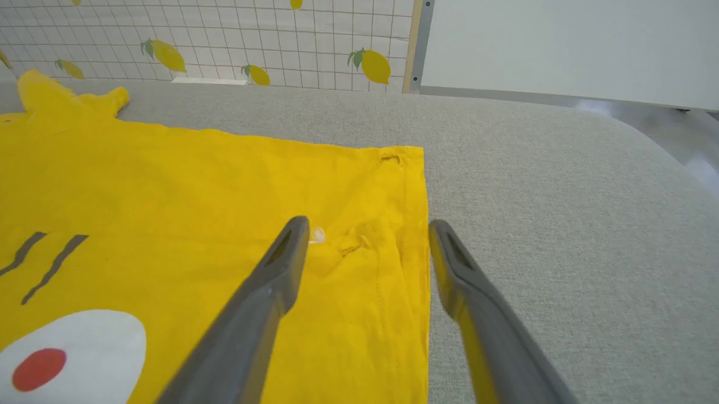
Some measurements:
Question: Camera-to-surface at (606, 70) range, in centimeters?
Answer: 95.9 centimeters

Question: Compute the norm of the vector from the surface at (644, 231) to the surface at (81, 186). [centimeters]
Answer: 44.8 centimeters

Question: Depth of the surface at (81, 186) from the viewer, in centimeters?
Answer: 23.1 centimeters

